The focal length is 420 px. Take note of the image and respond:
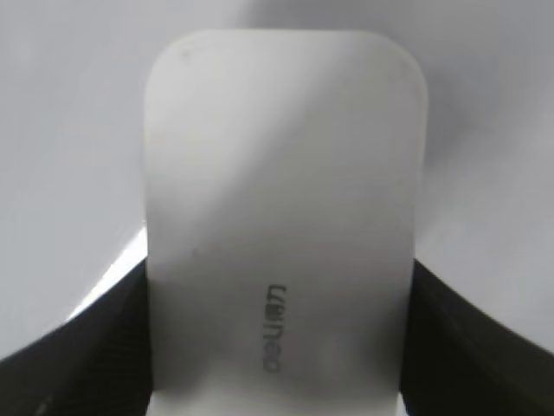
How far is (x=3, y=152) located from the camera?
0.607 ft

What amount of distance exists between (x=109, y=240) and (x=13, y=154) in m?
0.05

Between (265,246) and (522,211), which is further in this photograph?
(522,211)

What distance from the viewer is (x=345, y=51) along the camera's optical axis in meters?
0.09

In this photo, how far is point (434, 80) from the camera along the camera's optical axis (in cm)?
17.9

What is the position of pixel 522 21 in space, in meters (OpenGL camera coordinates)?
(0.098, 0.069, -0.173)

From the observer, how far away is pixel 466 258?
0.20m

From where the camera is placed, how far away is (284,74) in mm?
87

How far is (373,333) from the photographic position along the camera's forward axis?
0.316 ft

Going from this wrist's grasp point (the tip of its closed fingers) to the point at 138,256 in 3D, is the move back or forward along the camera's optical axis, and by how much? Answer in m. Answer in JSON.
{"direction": "forward", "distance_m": 0.077}

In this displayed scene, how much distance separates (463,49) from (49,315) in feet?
0.72

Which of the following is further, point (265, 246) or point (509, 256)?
point (509, 256)

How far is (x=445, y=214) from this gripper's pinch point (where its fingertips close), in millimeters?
107

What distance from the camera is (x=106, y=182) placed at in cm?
18.9

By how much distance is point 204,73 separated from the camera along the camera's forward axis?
88mm

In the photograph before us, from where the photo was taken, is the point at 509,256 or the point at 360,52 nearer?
the point at 360,52

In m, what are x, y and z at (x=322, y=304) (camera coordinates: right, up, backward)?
(0.010, -0.025, -0.095)

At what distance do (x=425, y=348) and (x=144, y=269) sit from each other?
6.7 centimetres

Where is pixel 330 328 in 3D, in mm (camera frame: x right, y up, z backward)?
(11, -30, -96)

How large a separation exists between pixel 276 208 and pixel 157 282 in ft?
0.10

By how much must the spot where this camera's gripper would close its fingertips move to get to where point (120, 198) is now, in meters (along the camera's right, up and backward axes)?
(-0.070, 0.022, -0.069)

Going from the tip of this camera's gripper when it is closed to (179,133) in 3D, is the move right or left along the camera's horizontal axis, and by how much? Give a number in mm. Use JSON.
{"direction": "left", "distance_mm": 20}

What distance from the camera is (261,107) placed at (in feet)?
0.29

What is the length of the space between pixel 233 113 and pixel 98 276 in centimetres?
14.6
